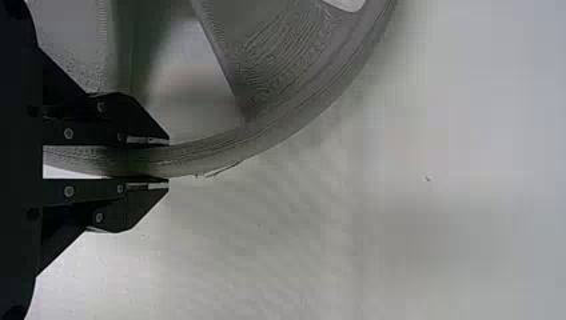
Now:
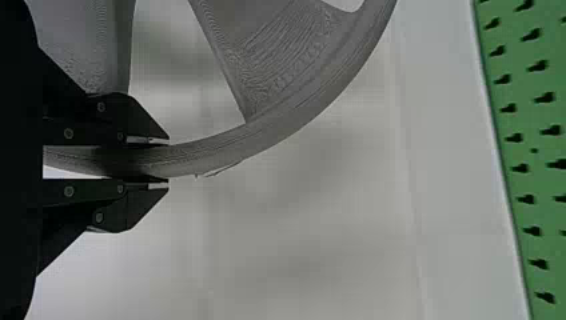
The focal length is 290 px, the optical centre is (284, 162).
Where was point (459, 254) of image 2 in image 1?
out of view
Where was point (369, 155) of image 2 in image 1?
out of view
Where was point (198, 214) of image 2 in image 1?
[334, 288]
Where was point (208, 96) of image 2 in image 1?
[365, 88]
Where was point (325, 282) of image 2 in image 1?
out of view
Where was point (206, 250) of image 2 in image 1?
out of view
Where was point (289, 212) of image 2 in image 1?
[491, 304]
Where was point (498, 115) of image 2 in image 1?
out of view
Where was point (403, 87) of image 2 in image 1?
out of view
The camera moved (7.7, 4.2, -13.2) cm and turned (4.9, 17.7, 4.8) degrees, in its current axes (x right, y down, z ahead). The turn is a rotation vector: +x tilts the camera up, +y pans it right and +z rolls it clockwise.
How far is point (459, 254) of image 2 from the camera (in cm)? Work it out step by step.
Match in image 1: out of view, so can't triangulate
Depth ≈ 42.9 cm
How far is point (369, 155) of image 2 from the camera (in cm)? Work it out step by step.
Match in image 1: out of view, so can't triangulate
Depth ≈ 39.4 cm
